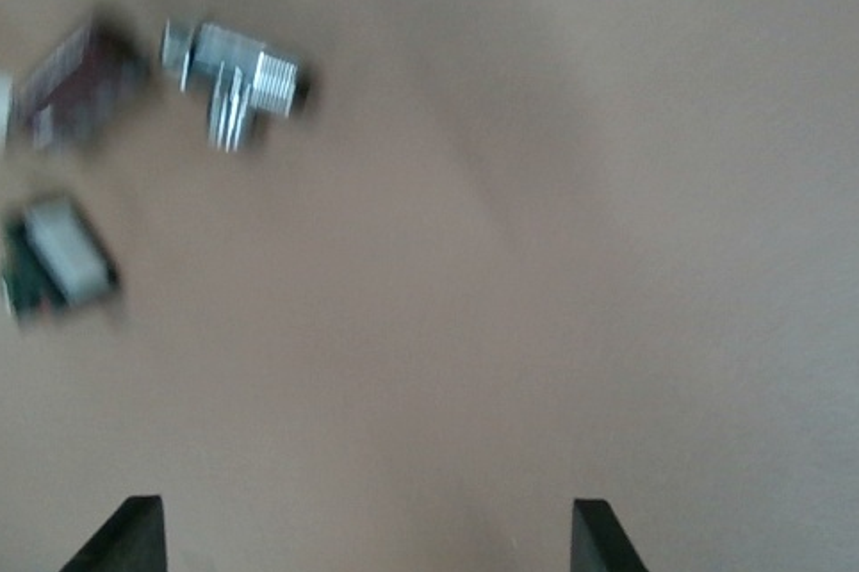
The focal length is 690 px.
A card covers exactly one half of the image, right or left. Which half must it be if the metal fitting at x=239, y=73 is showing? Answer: right
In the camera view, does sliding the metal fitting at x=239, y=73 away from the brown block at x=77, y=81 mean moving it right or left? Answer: right
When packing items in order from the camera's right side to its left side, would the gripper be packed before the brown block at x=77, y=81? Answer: yes
